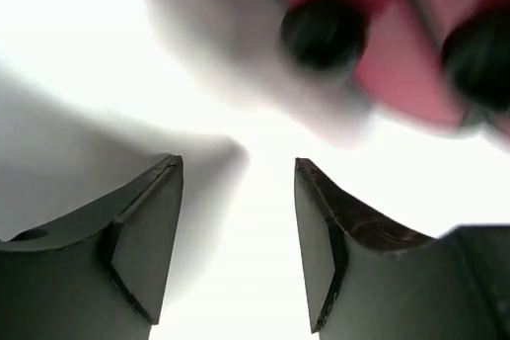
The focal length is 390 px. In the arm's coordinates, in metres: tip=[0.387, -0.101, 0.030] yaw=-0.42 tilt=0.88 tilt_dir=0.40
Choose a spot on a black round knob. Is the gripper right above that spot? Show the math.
Black round knob: pixel (508, 58)
Spot straight below the gripper: (211, 153)
Gap right in the image ~ 0.019 m
Gap up in the image ~ 0.048 m
Image right, in the arm's axes = (cos(yaw), sin(yaw)) = (cos(-0.42), sin(-0.42)) = (0.913, -0.408)
Image up, in the arm's axes = (-sin(yaw), cos(yaw)) = (0.408, 0.913)
Move = gap right * image right + gap up * image up = 0.019 * (0.913, -0.408) + 0.048 * (0.408, 0.913) = (0.037, 0.036) m
Goal = tip + move = (0.387, -0.101) + (0.037, 0.036) = (0.424, -0.065) m
Length of the move = sqrt(0.037**2 + 0.036**2) = 0.052 m
Lined up (within 0.02 m)? 0.052 >= 0.02, so no
